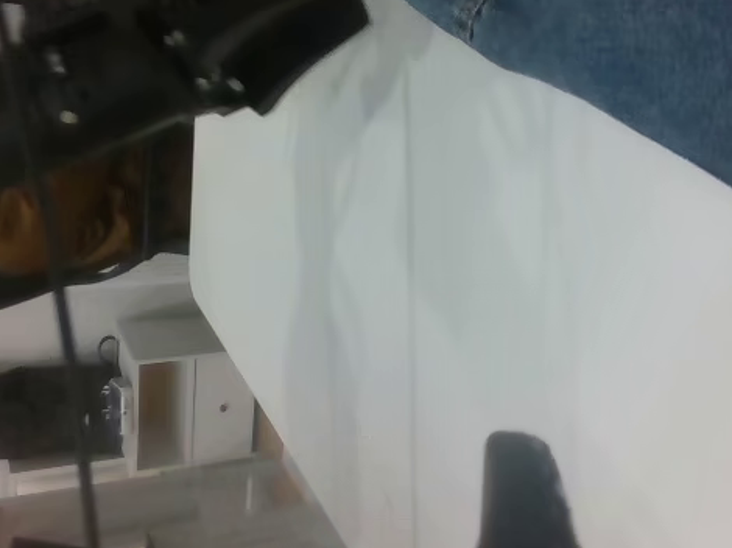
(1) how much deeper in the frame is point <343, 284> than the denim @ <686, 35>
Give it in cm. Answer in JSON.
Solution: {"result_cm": 26.2}
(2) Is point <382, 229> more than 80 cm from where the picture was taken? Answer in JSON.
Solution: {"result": false}
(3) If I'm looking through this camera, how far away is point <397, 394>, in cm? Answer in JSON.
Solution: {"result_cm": 46.0}
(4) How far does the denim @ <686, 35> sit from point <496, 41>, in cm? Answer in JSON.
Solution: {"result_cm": 9.0}
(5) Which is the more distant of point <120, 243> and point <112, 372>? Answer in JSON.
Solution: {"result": "point <112, 372>"}
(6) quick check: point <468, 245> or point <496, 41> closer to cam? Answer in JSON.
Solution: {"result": "point <496, 41>"}
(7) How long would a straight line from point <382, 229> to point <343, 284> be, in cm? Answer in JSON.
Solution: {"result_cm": 6.0}
